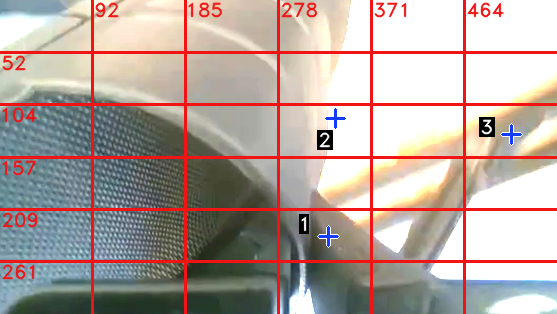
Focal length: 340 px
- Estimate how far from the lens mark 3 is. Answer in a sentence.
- The image puts mark 3 at a depth of 11.9 inches.
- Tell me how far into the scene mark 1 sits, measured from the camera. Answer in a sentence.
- Relative to the camera, mark 1 sits at a depth of 2.8 inches.
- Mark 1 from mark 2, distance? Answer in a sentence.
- The distance from mark 1 to mark 2 is 10.4 inches.
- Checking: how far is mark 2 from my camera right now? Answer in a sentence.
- In this image, the depth of mark 2 is roughly 12.9 inches.
